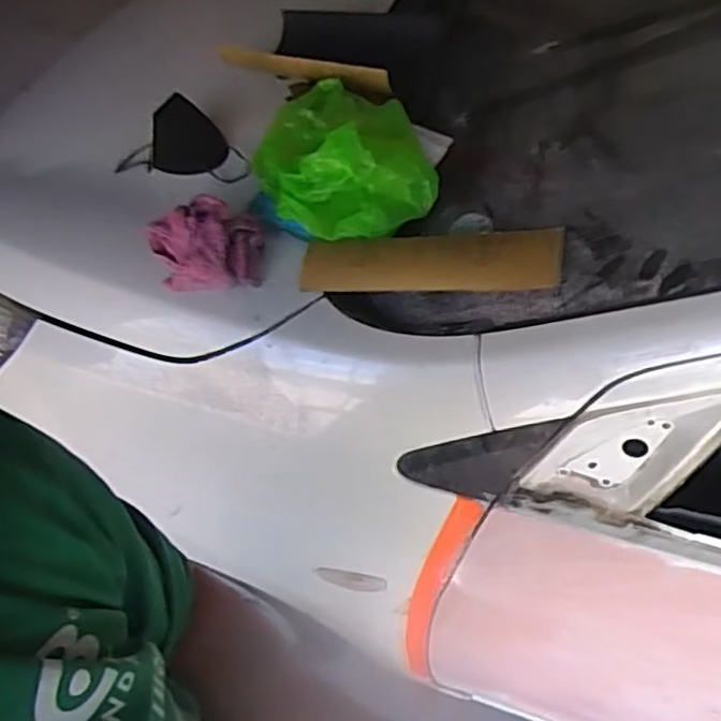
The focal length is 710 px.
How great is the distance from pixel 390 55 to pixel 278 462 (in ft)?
2.306

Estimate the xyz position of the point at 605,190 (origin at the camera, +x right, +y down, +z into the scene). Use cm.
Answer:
(25.4, -17.6, 73.5)

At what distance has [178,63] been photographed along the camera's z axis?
1.535 metres

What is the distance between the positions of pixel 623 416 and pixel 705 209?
204mm

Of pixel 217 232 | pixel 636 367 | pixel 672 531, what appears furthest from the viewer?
pixel 217 232

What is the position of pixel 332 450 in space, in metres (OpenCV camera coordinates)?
(-0.033, 0.103, 0.812)

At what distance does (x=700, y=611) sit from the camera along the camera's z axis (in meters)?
0.739

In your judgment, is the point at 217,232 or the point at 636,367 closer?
the point at 636,367

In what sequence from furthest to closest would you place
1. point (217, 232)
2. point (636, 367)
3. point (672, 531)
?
point (217, 232) → point (672, 531) → point (636, 367)

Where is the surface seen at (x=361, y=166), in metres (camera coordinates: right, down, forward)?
(0.001, -0.216, 0.791)

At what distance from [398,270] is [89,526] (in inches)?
20.61

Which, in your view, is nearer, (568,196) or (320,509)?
(568,196)

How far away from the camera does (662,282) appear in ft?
2.085

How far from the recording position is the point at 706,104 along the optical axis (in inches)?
29.52

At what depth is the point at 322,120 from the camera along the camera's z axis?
0.907 m

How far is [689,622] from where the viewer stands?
75.5 centimetres

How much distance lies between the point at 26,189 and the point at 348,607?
0.806 m

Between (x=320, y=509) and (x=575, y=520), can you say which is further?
(x=320, y=509)

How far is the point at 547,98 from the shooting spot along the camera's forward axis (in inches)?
35.81

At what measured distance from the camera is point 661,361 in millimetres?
613

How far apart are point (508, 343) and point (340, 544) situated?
0.362 meters

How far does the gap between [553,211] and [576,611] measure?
44.9 cm

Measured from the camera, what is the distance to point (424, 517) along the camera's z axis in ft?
2.647
